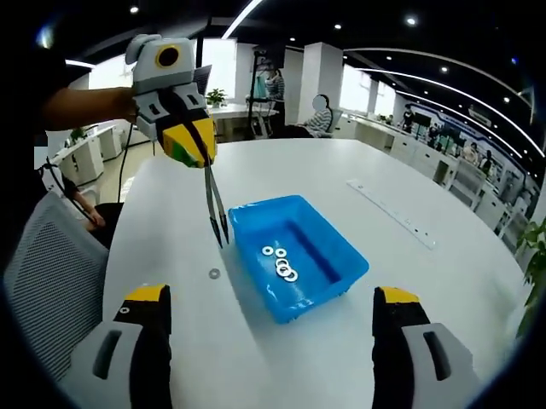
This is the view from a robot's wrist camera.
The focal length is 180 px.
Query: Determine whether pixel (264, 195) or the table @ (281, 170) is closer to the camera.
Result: The closer one is pixel (264, 195).
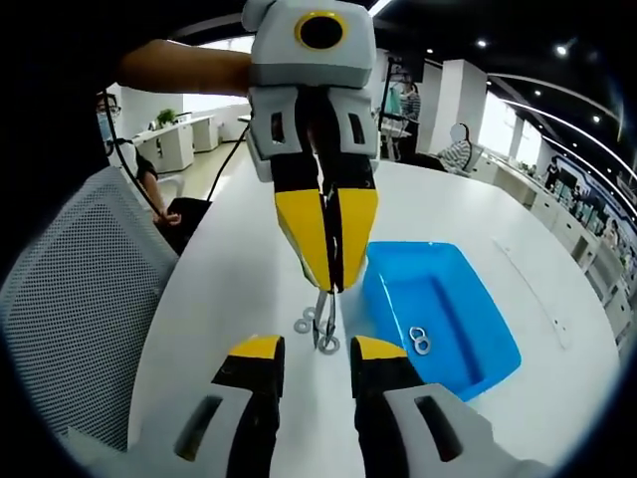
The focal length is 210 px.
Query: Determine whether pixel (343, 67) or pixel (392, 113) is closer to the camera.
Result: The closer one is pixel (343, 67).
